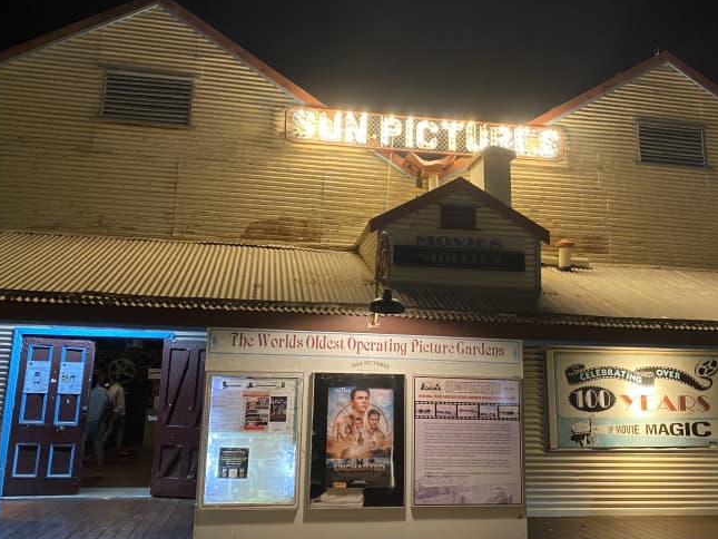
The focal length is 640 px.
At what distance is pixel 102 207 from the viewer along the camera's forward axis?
10.7 m

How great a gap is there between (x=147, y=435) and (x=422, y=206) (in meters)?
10.8

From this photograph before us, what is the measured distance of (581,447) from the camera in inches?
384

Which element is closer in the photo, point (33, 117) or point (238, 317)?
point (238, 317)

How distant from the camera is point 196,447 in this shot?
10436 mm

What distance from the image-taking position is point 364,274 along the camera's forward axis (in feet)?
30.6

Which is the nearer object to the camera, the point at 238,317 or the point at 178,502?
the point at 238,317

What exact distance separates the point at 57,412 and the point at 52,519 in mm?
2041

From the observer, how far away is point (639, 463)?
390 inches

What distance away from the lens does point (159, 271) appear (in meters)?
8.50

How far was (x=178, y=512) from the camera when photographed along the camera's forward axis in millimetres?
9387

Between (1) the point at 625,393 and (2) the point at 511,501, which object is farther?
(1) the point at 625,393

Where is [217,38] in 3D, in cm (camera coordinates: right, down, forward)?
(-260, -425, 1171)

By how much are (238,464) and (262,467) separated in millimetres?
280

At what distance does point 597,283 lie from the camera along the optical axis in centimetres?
1011

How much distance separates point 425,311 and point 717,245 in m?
7.54

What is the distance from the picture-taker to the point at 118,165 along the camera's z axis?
1091cm

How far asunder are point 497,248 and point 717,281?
4.61m

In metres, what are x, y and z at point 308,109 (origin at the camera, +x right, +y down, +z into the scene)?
(-0.90, -2.88, 11.43)

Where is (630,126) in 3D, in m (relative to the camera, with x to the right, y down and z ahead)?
(5.41, -2.85, 12.46)

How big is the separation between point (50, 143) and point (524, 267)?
26.5ft
